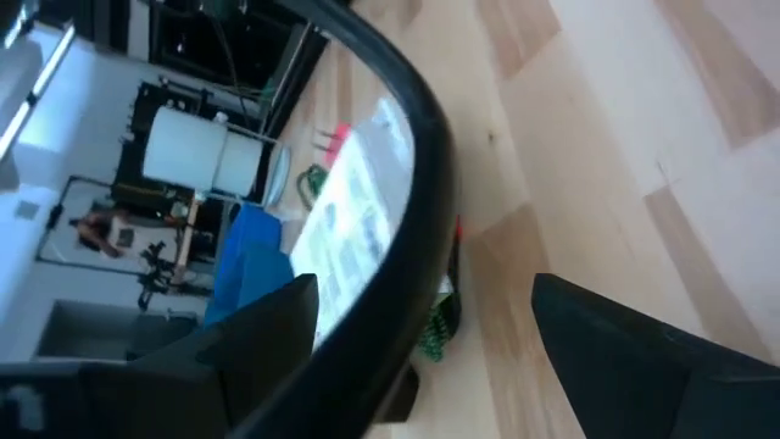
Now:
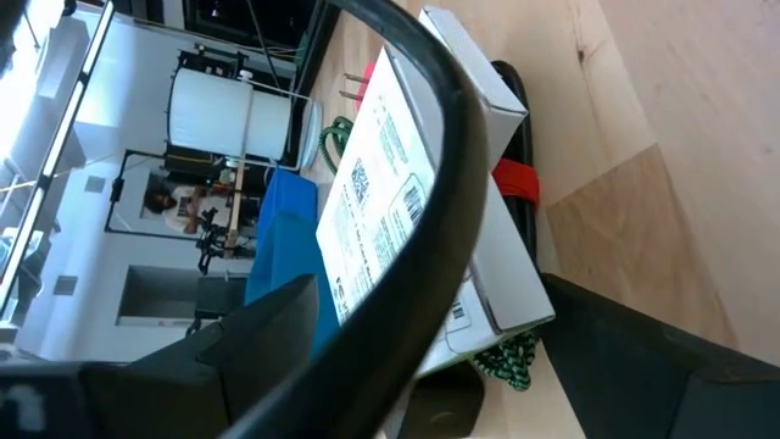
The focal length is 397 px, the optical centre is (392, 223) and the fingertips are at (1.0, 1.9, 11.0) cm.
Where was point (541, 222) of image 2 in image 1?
[462, 251]
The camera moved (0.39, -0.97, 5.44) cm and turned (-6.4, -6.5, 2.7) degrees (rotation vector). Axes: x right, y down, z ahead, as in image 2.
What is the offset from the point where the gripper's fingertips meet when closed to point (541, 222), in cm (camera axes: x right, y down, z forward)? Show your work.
Same point in image 1: (462, 251)
Lens distortion: small
With the camera's turn undone = (462, 251) rotated by (6.4, 6.5, -2.7) degrees = (510, 202)
Parallax in x = 510 - 541 = -31 px
Pixels from centre = 510 - 392 = 118 px
Depth = (focal length · move right - pixels from centre · move ahead) / parallax = (397 · 0.39 - 118 · 5.44) / (-31) = (154.83 - 641.92) / (-31) = -487.09 / (-31) = 15.7 cm
Right of the camera = (x - centre x) · depth / focal length = (541 - 392) · 15.7 / 397 = 5.9 cm
Down from the camera = (y - centre y) · depth / focal length = (222 - 223) · 15.7 / 397 = 0.0 cm
From the fingertips = (right, down, depth) - fingertips = (5.9, 0.0, 15.7) - (1.0, 1.9, 11.0) = (4.9, -1.9, 4.7) cm
Between the fingers? no
